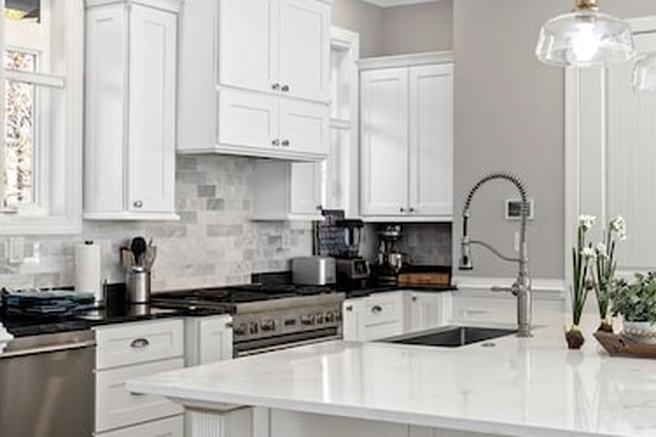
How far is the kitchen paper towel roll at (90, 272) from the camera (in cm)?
432.8
